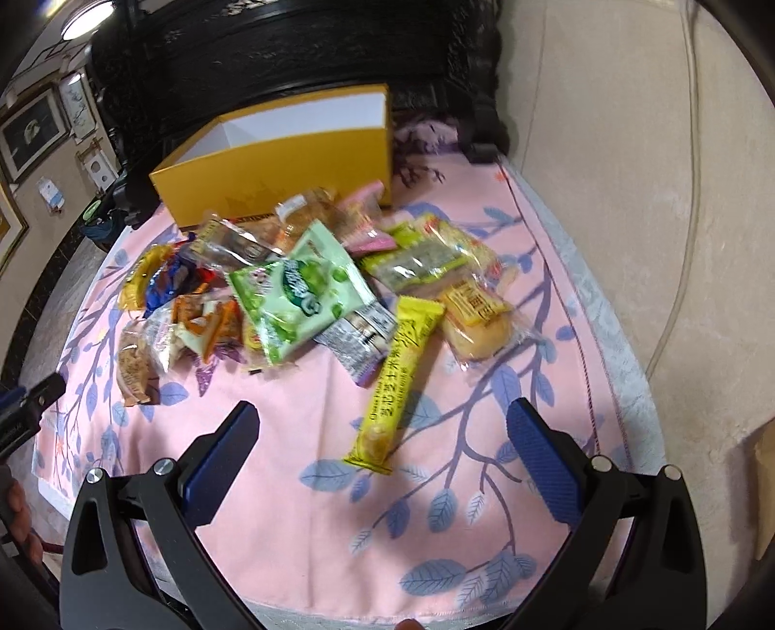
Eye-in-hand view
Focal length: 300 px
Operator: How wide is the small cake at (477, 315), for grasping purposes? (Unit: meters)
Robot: 0.056 meters
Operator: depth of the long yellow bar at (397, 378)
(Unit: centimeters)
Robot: 20.1 centimeters
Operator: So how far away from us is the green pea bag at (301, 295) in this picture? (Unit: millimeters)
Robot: 238 millimeters
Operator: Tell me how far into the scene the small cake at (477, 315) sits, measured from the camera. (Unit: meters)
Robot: 0.220 meters
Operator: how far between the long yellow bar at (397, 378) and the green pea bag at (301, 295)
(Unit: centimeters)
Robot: 10.5 centimeters
